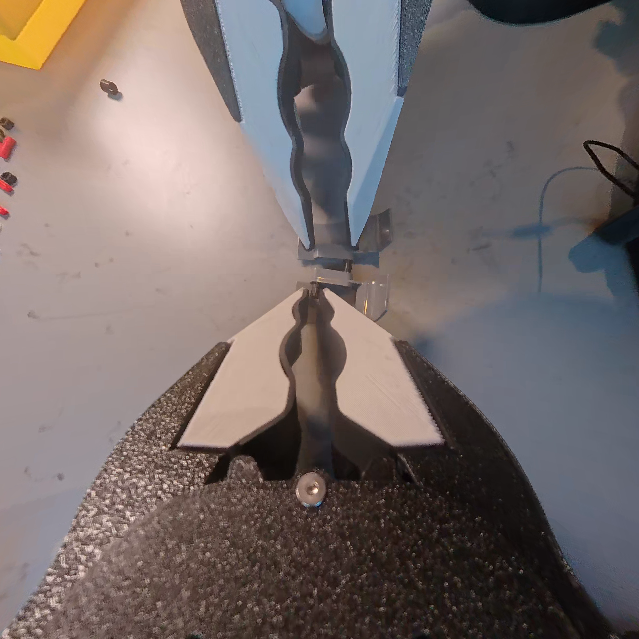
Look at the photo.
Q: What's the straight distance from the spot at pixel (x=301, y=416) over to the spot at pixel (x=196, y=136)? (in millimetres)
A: roughly 200 millimetres
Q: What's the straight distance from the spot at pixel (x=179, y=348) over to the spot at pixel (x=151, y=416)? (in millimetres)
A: roughly 95 millimetres
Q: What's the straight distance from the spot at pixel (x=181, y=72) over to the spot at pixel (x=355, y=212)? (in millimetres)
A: roughly 190 millimetres
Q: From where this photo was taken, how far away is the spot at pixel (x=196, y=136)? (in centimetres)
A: Roughly 18.7 centimetres.
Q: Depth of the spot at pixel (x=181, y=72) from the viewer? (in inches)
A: Maybe 7.9 inches.
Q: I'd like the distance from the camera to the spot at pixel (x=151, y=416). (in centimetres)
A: Its depth is about 7.0 centimetres.
